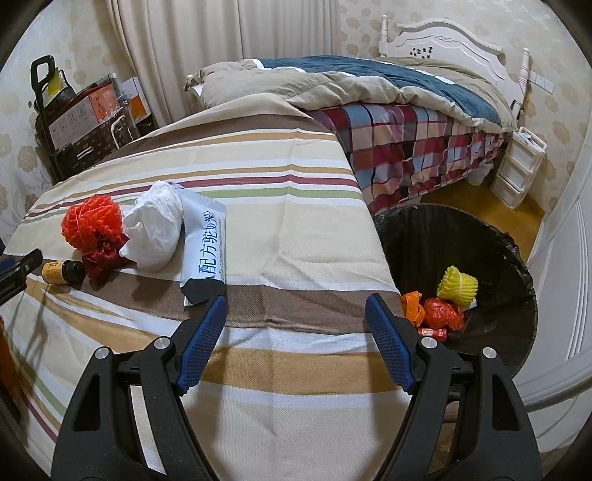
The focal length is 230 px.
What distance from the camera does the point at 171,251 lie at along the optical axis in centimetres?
14.3

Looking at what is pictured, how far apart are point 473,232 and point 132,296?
0.432 meters

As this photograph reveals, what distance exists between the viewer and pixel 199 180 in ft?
0.761

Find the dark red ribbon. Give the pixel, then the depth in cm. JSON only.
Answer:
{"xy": [103, 259], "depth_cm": 13.8}

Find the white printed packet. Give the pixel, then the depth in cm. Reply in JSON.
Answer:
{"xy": [207, 244], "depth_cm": 13.4}

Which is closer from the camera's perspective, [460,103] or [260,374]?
[260,374]

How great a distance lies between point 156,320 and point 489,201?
5.931 ft

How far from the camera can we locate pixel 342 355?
10.9 centimetres

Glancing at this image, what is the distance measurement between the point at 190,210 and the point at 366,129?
0.472 metres

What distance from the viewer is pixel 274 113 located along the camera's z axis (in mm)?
309

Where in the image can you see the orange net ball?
(92,221)

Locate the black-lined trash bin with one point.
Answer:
(510,259)

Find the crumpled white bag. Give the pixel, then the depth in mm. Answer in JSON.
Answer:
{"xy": [155, 229], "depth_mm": 126}

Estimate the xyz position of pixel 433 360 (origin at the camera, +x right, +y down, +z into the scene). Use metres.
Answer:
(0.048, 0.043, 0.061)

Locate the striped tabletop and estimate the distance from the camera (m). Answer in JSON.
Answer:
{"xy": [296, 229], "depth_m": 0.172}

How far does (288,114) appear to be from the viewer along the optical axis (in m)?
0.309

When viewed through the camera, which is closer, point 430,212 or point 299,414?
point 299,414

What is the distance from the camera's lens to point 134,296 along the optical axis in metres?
0.137

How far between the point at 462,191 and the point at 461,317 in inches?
53.72

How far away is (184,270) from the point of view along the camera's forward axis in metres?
0.126

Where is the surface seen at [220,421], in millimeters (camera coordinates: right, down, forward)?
(-40, 95, 85)

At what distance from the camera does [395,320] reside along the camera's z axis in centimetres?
8.9
